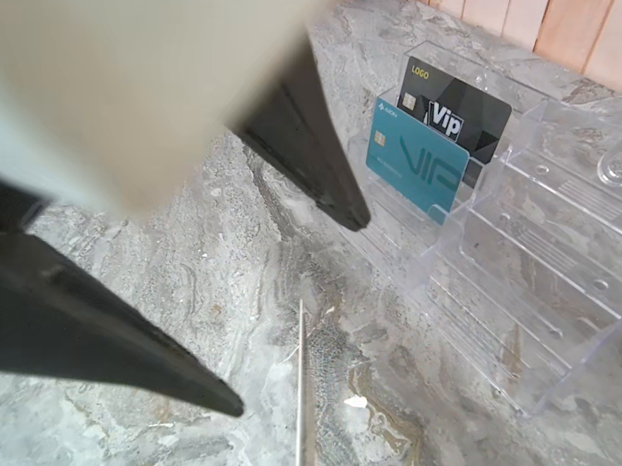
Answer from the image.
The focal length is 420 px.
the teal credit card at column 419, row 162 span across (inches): 2.0
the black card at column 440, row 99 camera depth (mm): 284
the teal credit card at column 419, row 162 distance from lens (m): 0.292
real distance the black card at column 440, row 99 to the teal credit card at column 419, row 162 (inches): 1.6
